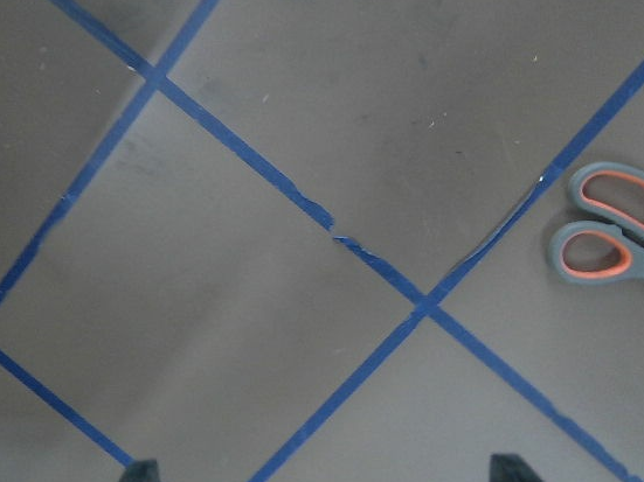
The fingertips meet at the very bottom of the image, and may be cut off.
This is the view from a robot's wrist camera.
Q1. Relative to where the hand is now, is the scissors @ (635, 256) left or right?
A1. right

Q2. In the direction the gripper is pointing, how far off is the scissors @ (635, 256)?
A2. 184 mm

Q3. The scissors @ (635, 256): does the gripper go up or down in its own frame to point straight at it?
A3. up

